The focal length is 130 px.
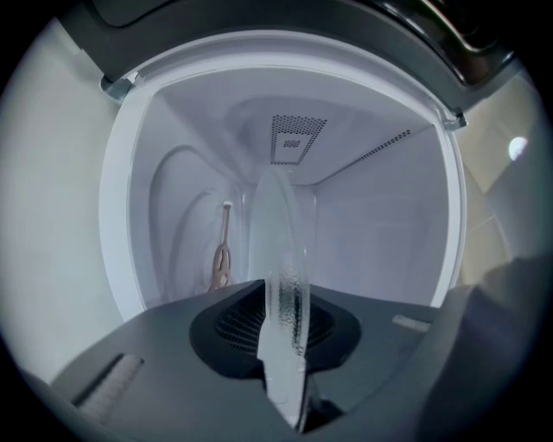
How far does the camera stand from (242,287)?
0.282 feet

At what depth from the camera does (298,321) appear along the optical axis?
2.90 inches

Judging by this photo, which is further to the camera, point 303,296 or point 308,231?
point 308,231

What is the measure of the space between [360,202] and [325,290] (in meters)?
0.118

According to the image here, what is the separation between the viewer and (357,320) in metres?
0.044

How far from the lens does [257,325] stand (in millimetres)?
86

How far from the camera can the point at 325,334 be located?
0.052m

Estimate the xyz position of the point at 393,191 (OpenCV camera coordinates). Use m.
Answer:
(0.107, -0.026, 0.092)

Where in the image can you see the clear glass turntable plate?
(279, 251)

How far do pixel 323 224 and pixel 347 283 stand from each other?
0.121 metres

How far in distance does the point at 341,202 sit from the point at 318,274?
0.533 ft

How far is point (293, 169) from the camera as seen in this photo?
0.701 feet

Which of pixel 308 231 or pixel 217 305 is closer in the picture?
pixel 217 305

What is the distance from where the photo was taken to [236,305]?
6.7 centimetres

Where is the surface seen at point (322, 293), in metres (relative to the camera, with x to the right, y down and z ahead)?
(0.030, 0.046, 0.073)

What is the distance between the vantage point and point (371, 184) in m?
0.120

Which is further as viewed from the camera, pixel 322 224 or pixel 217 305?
pixel 322 224

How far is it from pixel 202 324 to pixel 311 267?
27.4 centimetres
